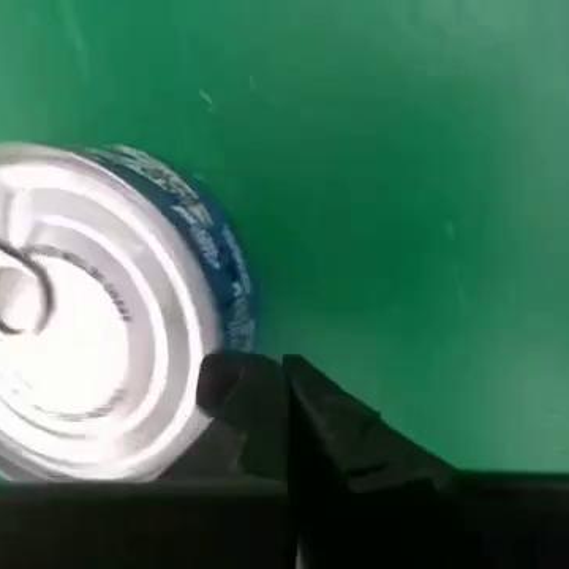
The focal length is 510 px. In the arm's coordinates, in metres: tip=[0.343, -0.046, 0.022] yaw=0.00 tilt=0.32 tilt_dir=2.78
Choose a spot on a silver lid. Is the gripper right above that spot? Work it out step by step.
Silver lid: pixel (60, 324)
Going straight down, the gripper lands at: (298, 344)
Offset right in the picture ≈ -0.046 m
Offset up in the picture ≈ 0.011 m
Picture right, in the arm's axes = (cos(yaw), sin(yaw)) = (cos(0.00), sin(0.00)) = (1.000, 0.000)
Picture up, in the arm's axes = (-sin(yaw), cos(yaw)) = (0.000, 1.000)
Move = offset right × picture right + offset up × picture up = -0.046 × (1.000, 0.000) + 0.011 × (0.000, 1.000) = (-0.046, 0.011) m
Goal = tip + move = (0.343, -0.046) + (-0.046, 0.011) = (0.297, -0.035) m
Distance to move = √((-0.046)² + 0.011²) = 0.047 m
Lined up (within 0.02 m)? 0.047 ≥ 0.02, so no
